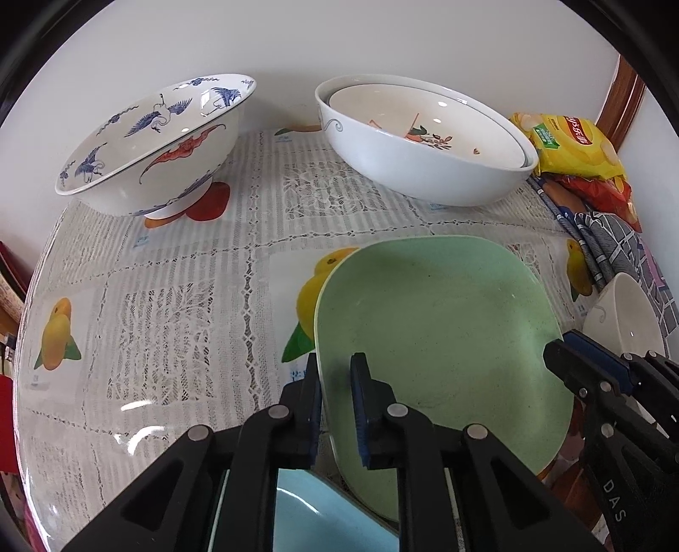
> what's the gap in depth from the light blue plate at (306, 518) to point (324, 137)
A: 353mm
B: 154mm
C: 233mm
B
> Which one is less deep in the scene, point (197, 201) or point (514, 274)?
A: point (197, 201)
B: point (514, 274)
B
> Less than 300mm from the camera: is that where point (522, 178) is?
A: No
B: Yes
B
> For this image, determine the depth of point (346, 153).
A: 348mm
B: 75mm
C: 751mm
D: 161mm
D
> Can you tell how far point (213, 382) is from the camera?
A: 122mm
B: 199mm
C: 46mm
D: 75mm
A
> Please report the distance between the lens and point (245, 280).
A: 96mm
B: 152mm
B
